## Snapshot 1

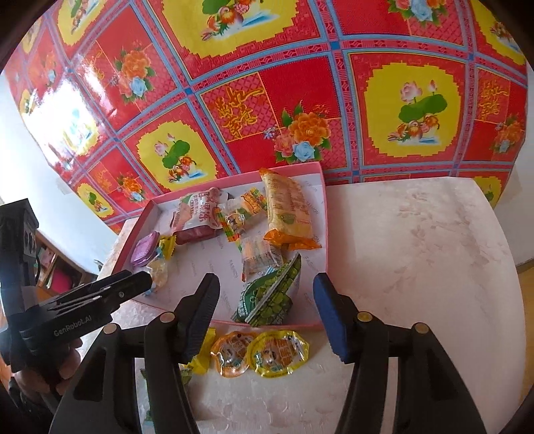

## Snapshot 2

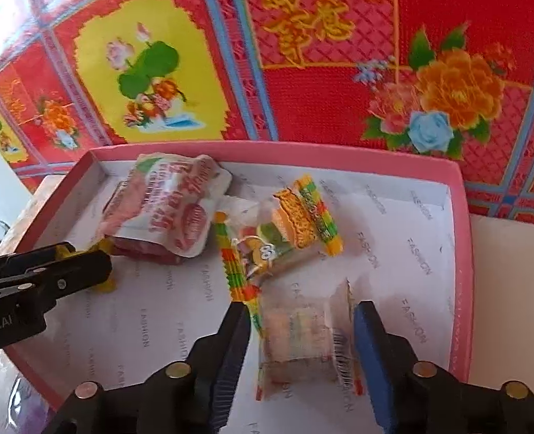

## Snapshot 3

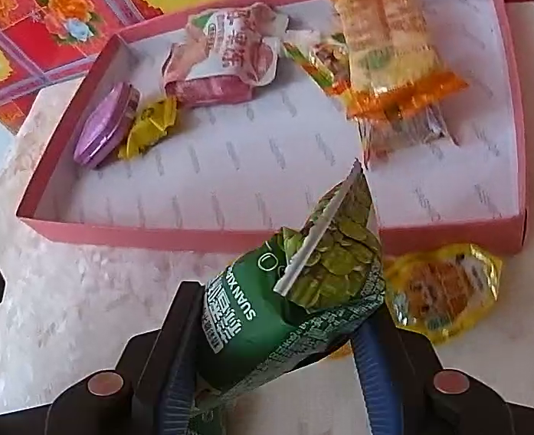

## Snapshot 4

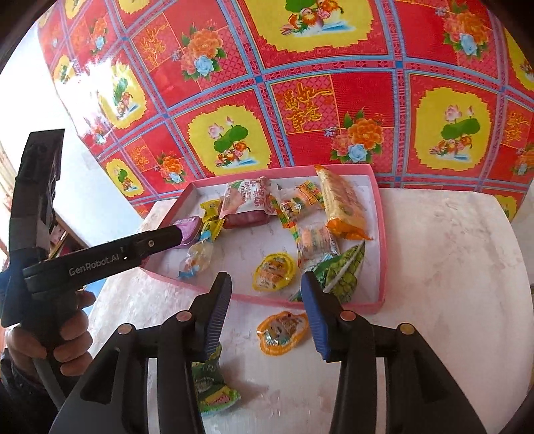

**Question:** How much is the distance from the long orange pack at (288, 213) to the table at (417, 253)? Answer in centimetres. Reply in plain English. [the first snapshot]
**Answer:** Straight-line distance, the long orange pack at (288, 213) to the table at (417, 253): 12.3 centimetres.

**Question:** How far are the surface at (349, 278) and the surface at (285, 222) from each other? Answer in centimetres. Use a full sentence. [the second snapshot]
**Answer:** The distance of the surface at (349, 278) from the surface at (285, 222) is about 4.1 centimetres.

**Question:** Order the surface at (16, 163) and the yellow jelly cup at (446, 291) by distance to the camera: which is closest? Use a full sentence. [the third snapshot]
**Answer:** Of the surface at (16, 163) and the yellow jelly cup at (446, 291), the lower depth value goes to the yellow jelly cup at (446, 291).

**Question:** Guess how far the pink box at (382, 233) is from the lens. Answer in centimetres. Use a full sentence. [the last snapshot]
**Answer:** The pink box at (382, 233) sits 15.8 centimetres from the camera.

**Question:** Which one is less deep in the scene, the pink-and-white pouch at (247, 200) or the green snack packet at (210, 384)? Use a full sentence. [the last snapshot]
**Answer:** Depth-wise, of the pink-and-white pouch at (247, 200) and the green snack packet at (210, 384), the nearer is the green snack packet.

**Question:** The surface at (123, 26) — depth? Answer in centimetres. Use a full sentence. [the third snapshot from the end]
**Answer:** The surface at (123, 26) has a depth from the camera of 14.2 centimetres.

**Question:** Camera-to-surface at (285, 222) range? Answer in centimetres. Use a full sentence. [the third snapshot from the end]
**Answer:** In camera coordinates, the surface at (285, 222) has a depth of 15.0 centimetres.

